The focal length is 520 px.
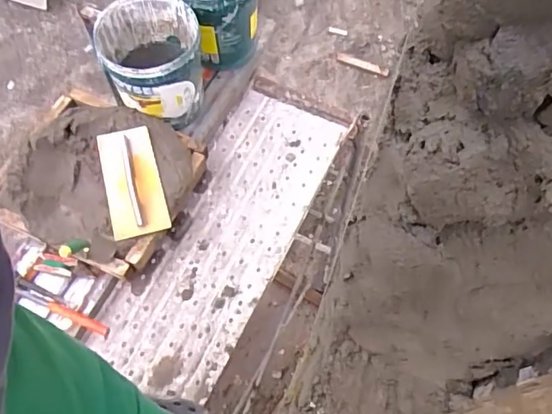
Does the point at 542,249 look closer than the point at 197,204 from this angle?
Yes

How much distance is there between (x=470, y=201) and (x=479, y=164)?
0.027m

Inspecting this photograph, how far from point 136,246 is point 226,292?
0.982 feet

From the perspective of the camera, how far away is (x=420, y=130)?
0.313 meters

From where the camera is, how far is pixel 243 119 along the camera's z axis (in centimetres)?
186.2

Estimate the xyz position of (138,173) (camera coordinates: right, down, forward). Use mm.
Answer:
(-392, -95, 1514)

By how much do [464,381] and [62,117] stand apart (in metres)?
1.403

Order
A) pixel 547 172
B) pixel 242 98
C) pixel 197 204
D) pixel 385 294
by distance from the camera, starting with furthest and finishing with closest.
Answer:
pixel 242 98 → pixel 197 204 → pixel 385 294 → pixel 547 172

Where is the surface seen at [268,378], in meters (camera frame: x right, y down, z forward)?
(-0.038, 0.936, 2.793)

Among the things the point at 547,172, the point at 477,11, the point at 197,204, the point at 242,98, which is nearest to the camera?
the point at 477,11

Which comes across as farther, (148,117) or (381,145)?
(148,117)

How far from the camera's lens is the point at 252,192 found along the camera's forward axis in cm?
175.0

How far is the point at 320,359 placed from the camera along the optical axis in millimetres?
658

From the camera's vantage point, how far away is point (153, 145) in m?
1.573

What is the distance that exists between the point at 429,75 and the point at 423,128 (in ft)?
0.101

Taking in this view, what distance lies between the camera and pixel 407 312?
1.758 feet

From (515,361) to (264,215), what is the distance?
3.971 ft

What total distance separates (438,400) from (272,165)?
1.251m

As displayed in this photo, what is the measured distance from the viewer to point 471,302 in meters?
0.431

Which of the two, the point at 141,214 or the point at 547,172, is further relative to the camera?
the point at 141,214

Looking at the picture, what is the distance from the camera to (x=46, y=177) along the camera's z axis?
158.4 centimetres

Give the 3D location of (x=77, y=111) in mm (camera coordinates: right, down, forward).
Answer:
(-619, -295, 1666)

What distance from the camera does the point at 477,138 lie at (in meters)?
0.288
